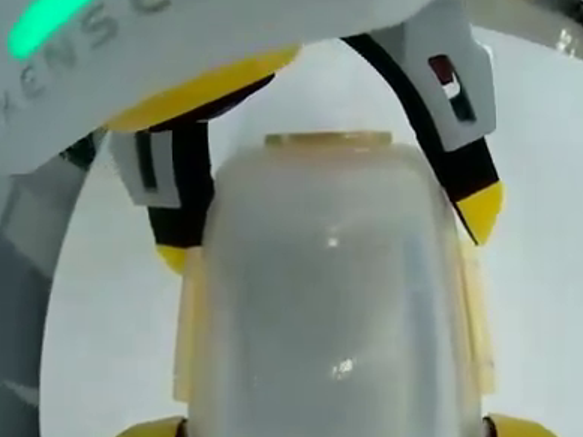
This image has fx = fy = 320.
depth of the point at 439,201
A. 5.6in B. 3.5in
A. 5.6in
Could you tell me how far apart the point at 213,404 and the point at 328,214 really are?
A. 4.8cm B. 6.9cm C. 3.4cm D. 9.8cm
D. 9.8cm
